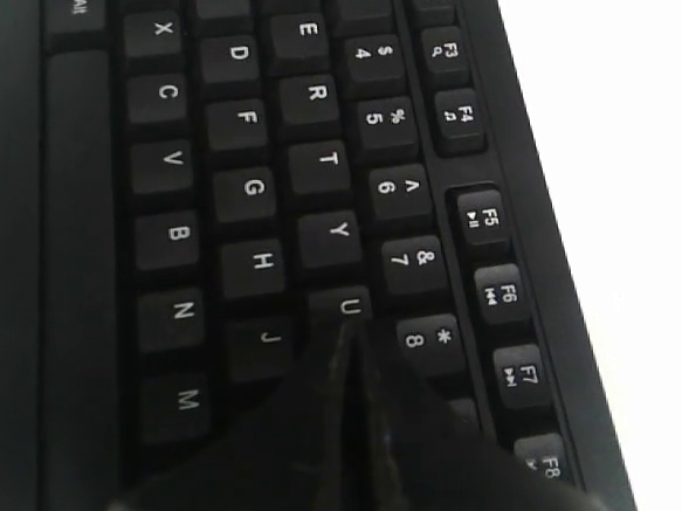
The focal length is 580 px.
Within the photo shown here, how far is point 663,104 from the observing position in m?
0.170

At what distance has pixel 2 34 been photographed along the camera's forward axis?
152mm

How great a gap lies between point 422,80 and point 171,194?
7.1 centimetres

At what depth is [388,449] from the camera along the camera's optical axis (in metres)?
0.070

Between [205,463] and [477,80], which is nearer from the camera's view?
[205,463]

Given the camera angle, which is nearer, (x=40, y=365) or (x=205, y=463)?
(x=205, y=463)

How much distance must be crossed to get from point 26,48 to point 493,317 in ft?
0.447

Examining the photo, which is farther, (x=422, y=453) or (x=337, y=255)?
(x=337, y=255)

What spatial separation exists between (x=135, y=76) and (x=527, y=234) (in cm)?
10.6

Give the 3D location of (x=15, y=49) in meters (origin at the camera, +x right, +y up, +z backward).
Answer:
(-0.085, 0.054, -0.150)

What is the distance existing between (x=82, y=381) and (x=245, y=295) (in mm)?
38

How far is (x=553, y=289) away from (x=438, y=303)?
2.8 cm

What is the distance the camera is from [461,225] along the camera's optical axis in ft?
0.451

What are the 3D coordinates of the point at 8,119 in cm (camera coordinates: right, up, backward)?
(-8.3, 3.4, -14.5)

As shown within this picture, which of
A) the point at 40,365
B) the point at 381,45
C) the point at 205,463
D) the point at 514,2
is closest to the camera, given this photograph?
the point at 205,463

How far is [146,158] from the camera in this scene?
0.140 m

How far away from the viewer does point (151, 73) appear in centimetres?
14.7

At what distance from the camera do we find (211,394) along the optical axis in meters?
0.126

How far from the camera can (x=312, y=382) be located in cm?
8.9

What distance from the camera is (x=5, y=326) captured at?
0.132 meters

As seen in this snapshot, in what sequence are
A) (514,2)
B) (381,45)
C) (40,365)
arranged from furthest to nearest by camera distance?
(514,2)
(381,45)
(40,365)

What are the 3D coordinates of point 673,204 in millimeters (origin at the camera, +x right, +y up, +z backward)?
(93, 14, -162)

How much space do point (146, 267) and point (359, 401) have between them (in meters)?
0.061
